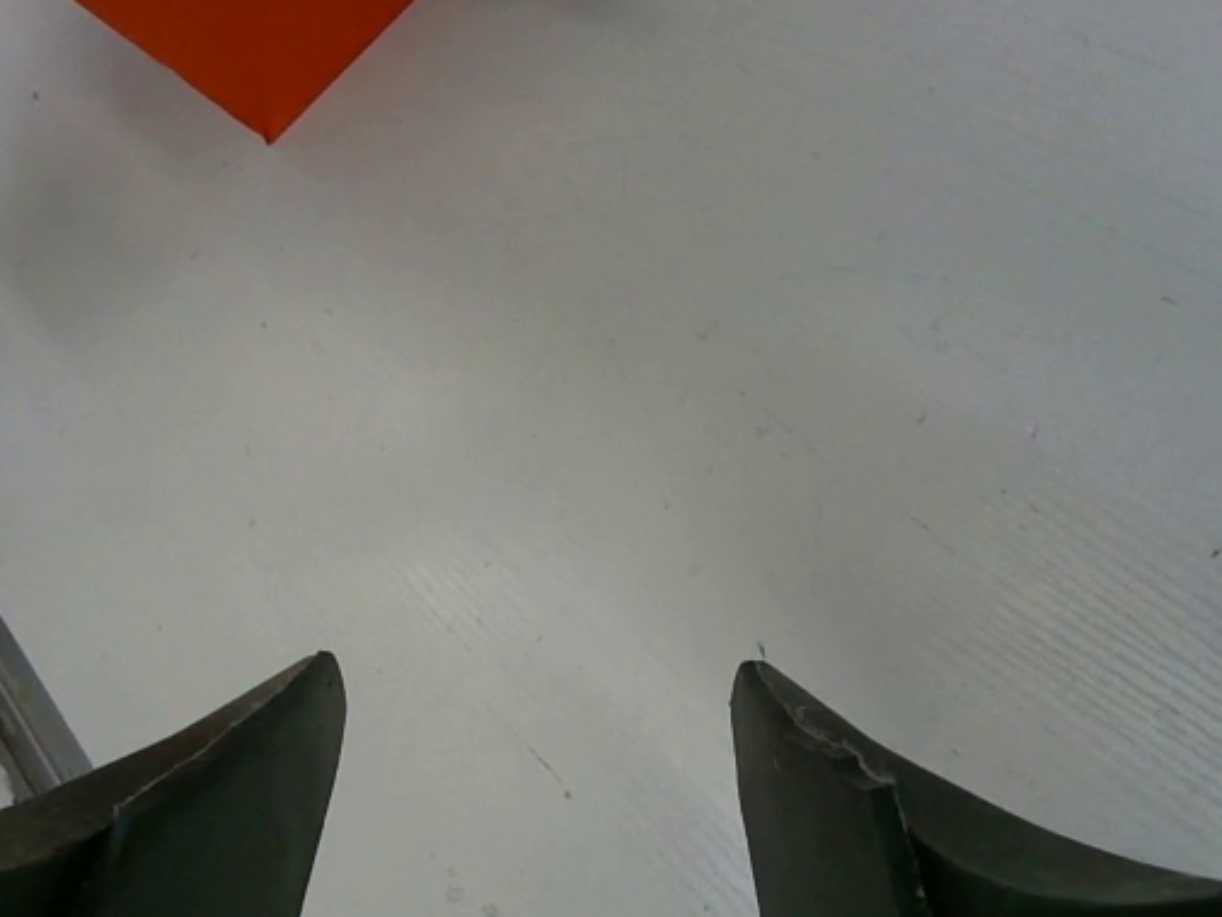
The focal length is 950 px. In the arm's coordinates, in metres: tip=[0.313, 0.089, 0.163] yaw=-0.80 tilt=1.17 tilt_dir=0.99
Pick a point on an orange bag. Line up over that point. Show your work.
Orange bag: pixel (262, 44)
Where the gripper would land: (782, 740)
Gap right in the picture: about -0.195 m
Gap up in the picture: about 0.289 m
Picture right, in the arm's axes = (cos(yaw), sin(yaw)) = (cos(-0.80), sin(-0.80)) = (0.697, -0.717)
Picture up, in the arm's axes = (-sin(yaw), cos(yaw)) = (0.717, 0.697)
Move = gap right * picture right + gap up * picture up = -0.195 * (0.697, -0.717) + 0.289 * (0.717, 0.697) = (0.071, 0.341) m
Goal = tip + move = (0.313, 0.089) + (0.071, 0.341) = (0.384, 0.430) m
Distance to move = sqrt(0.071^2 + 0.341^2) = 0.348 m
Lined up already (within 0.02 m)? 0.348 >= 0.02, so no
